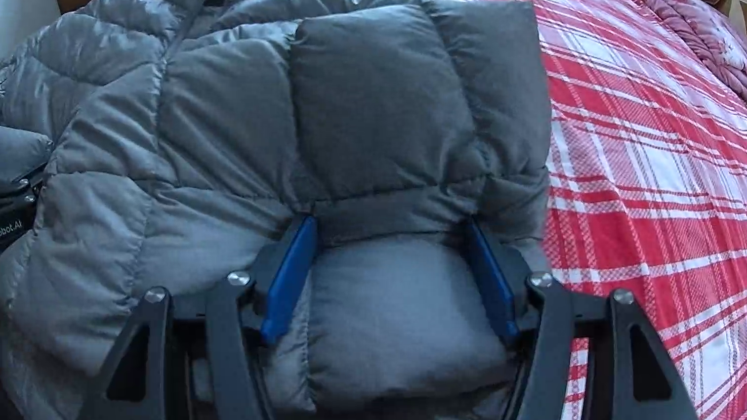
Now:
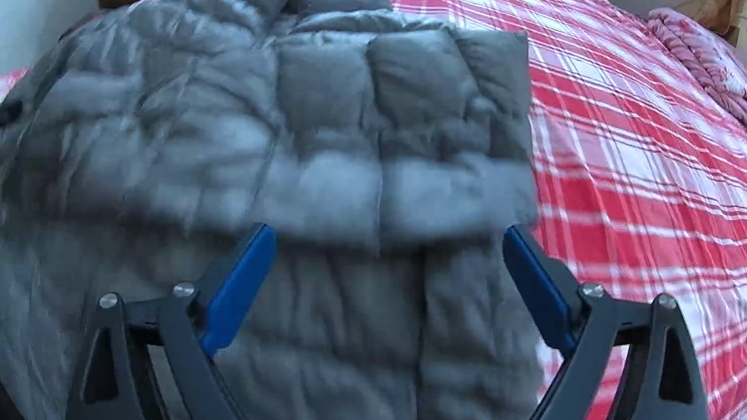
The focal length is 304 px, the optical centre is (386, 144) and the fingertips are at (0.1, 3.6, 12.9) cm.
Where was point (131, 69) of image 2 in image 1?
[37, 115]
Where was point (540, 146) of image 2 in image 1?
[559, 167]
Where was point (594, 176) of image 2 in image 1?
[626, 202]
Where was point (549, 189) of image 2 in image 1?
[573, 234]
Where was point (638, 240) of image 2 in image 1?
[676, 283]
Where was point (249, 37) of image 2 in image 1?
[157, 46]
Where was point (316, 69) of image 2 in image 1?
[206, 82]
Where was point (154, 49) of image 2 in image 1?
[59, 82]
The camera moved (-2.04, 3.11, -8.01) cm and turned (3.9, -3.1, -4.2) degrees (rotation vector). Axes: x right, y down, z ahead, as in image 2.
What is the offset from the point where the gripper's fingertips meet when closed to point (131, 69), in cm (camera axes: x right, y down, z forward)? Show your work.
Same point in image 1: (37, 115)
Lens distortion: too large to triangulate
Depth ≈ 19.0 cm
Right of the camera ≈ -22.4 cm
Down from the camera ≈ -6.5 cm
Offset = (right, down, depth) - fingertips = (-22.4, -6.5, 19.0) - (0.1, 3.6, 12.9) = (-22.5, -10.1, 6.1) cm
Between the fingers? no
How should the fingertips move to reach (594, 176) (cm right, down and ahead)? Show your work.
Same point in image 1: (626, 202)
Lens distortion: too large to triangulate
Depth ≈ 21.5 cm
Right of the camera ≈ 17.9 cm
Down from the camera ≈ 2.7 cm
Offset = (right, down, depth) - fingertips = (17.9, 2.7, 21.5) - (0.1, 3.6, 12.9) = (17.8, -0.9, 8.6) cm
Between the fingers? no
